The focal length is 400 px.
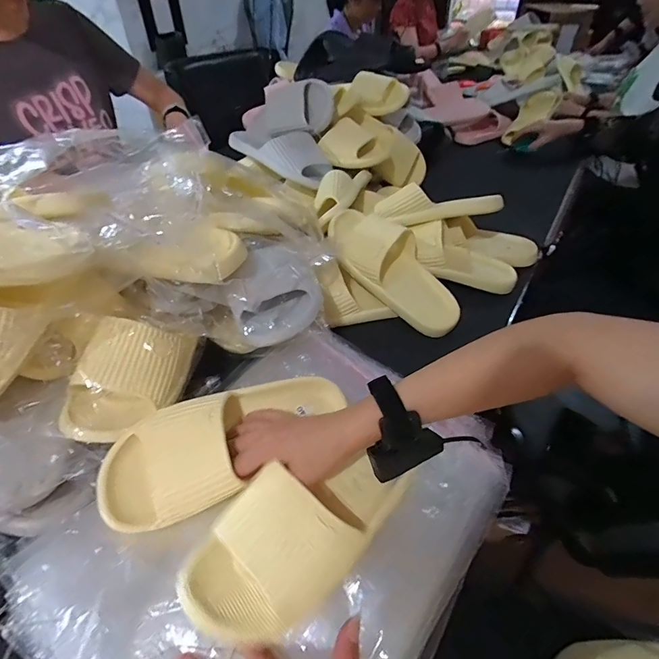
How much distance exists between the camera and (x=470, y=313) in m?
0.633

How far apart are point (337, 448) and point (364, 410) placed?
0.135ft

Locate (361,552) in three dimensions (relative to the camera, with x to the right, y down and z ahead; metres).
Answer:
(0.027, 0.186, 0.332)

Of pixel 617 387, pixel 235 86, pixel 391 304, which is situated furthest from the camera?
pixel 235 86

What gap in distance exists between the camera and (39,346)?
0.399 metres

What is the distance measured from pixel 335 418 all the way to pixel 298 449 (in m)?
0.043

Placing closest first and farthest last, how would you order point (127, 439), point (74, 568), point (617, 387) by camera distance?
point (617, 387) < point (74, 568) < point (127, 439)

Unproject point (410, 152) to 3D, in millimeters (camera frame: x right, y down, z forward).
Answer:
(198, -433, 978)

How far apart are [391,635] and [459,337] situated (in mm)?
406

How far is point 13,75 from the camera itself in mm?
913

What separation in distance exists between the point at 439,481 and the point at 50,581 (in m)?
0.358

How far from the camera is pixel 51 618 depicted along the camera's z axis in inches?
12.18

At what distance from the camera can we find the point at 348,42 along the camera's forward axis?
3.750 feet

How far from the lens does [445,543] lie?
1.284ft

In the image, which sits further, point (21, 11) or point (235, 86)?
point (235, 86)

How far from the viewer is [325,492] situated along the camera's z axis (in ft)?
1.277

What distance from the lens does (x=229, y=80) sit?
1.813m

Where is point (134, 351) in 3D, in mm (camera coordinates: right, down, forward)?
(-208, 23, 426)

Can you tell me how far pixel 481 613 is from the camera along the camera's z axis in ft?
1.990

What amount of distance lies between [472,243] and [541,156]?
22.80 inches

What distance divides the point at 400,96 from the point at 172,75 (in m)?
1.217

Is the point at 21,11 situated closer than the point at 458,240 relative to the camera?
No

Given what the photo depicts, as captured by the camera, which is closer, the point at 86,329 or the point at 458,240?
the point at 86,329
